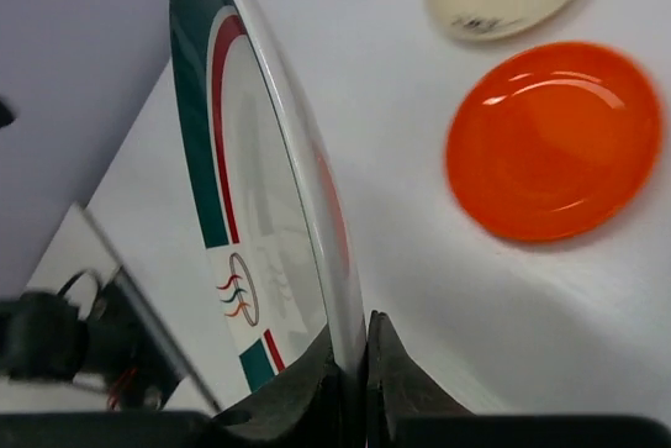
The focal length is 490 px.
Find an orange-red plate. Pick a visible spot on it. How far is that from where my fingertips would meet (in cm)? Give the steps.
Where the fingertips would meet: at (361, 323), depth ≈ 14.9 cm
Orange-red plate: at (555, 136), depth ≈ 34.8 cm
Ahead = object depth − fingertip depth = 34.8 − 14.9 = 19.9 cm
Right of the fingertips ≈ 13.2 cm
Down from the fingertips ≈ -10.8 cm
Straight-line distance = √(ahead² + right² + down²) = √(19.9² + 13.2² + (-10.8)²) = 26.2 cm
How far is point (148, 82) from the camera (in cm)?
69.2
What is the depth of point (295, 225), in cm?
18.7
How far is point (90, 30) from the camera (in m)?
0.61
